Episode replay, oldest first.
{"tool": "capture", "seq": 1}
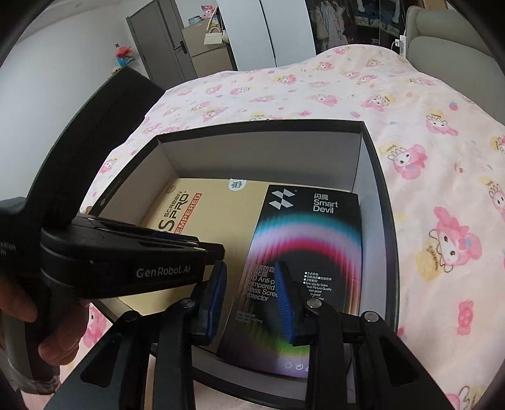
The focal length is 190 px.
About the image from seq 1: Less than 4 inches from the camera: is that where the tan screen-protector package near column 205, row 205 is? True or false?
false

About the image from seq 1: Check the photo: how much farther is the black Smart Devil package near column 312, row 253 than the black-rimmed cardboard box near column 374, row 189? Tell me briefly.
1.1 inches.

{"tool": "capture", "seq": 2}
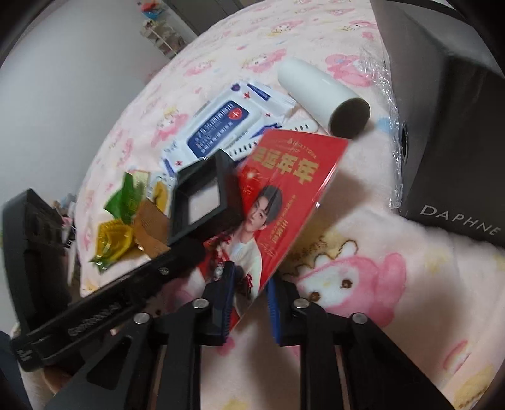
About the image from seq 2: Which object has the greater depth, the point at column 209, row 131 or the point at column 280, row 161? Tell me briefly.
Farther: the point at column 209, row 131

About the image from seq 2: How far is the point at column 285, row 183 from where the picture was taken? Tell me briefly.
Around 4.4 inches.

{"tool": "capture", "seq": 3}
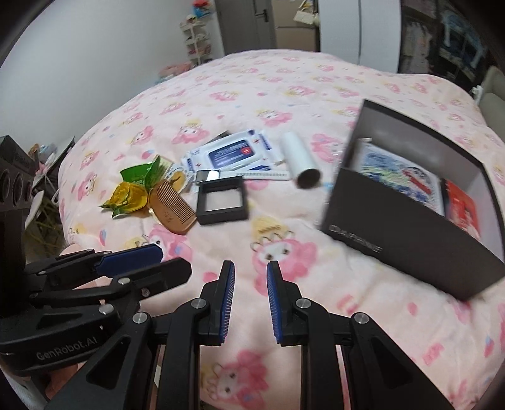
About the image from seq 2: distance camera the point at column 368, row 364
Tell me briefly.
Approximately 1.6 inches.

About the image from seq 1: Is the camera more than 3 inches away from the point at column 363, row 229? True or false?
true

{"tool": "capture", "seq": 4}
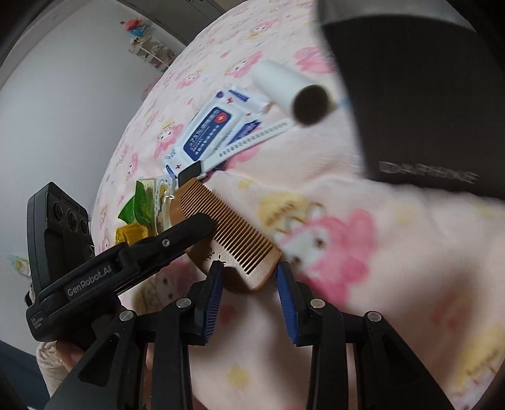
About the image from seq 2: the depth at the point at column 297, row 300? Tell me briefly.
Close to 3.1 inches.

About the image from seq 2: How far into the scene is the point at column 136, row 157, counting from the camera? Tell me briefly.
Somewhere near 12.1 inches.

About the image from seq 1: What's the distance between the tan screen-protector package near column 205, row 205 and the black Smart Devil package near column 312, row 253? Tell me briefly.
6.0 inches

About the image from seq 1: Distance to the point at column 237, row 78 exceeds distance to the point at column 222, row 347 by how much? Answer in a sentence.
The point at column 237, row 78 is farther by 23.3 inches.

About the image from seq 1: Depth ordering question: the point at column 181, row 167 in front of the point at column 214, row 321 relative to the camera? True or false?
false

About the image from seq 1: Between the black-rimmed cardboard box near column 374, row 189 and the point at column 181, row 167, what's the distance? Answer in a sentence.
It's about 10.9 inches.

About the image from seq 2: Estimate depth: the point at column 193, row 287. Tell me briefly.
Maybe 5.9 inches.

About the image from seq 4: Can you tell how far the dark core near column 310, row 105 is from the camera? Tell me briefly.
Roughly 5.8 inches from the viewpoint.

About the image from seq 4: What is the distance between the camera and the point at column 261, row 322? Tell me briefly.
Estimated at 4.9 inches.

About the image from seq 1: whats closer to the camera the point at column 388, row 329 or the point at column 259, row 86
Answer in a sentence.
The point at column 388, row 329 is closer.

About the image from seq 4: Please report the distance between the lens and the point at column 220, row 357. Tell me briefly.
Somewhere near 5.1 inches.

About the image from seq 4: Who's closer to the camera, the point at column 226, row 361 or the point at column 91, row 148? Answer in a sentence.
That's the point at column 226, row 361.

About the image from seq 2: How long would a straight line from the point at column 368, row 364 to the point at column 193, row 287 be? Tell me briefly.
About 5.4 inches.

